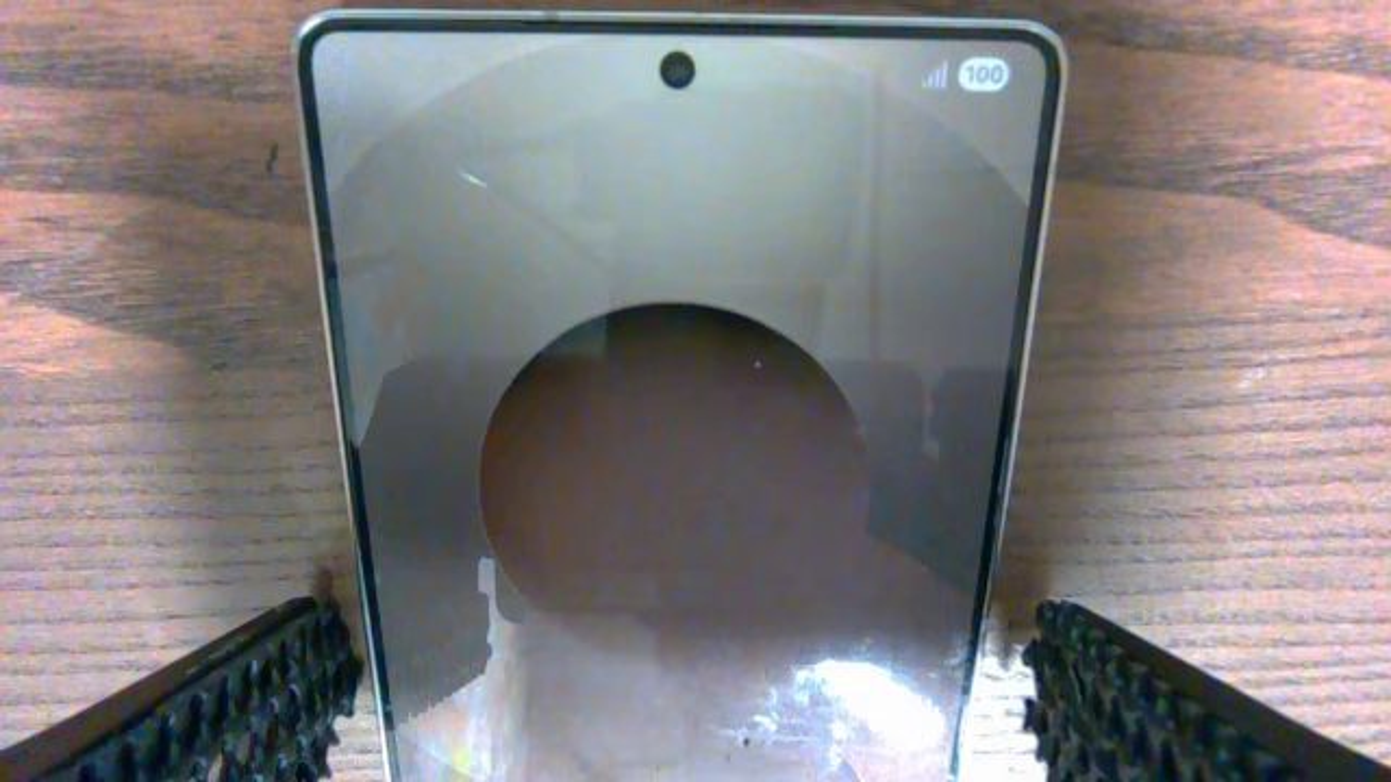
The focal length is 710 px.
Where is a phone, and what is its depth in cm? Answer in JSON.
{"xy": [679, 218], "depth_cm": 7.5}
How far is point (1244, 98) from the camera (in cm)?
8.0
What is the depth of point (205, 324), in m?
0.085
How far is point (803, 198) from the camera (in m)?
0.075
